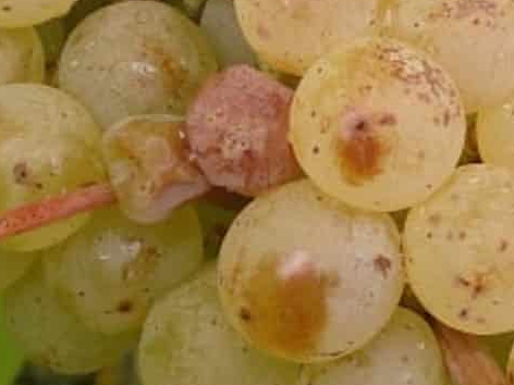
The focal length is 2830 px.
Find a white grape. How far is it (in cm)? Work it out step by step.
Position in the image: (309, 273)
Edge pixels: (219, 259), (402, 288)
Size in the image = sqrt((402 - 219)^2 + (288 - 259)^2) = 185 px
Physical size ≈ 1.6 cm
Depth = focal length * physical size / size in the image = 2830 * 1.6 / 185 = 24.5 cm
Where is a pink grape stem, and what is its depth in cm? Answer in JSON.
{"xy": [25, 216], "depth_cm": 23.4}
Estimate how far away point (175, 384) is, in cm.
25.6
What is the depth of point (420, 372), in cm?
24.5
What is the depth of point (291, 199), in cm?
24.2
